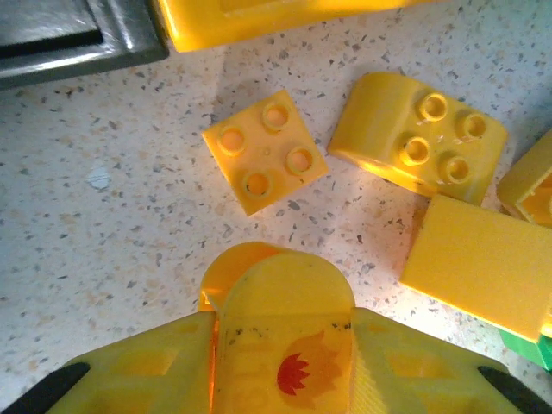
From where the picture was taken, the curved four-stud lego at (411, 142) is about 0.11 m away.
Between the surface at (510, 175) and the square four-stud lego at (265, 151), the distance is 0.10 m.
The scene depth at the square four-stud lego at (265, 151) is 0.11 m.
The camera is separated from the surface at (29, 381) by 0.12 m.
From where the picture was taken, the surface at (84, 372) is about 0.06 m away.
Behind the surface at (235, 121), at a greater camera distance, sits the surface at (510, 175), by 0.02 m.
Seen from the camera, the surface at (528, 254) lies at a depth of 0.10 m.
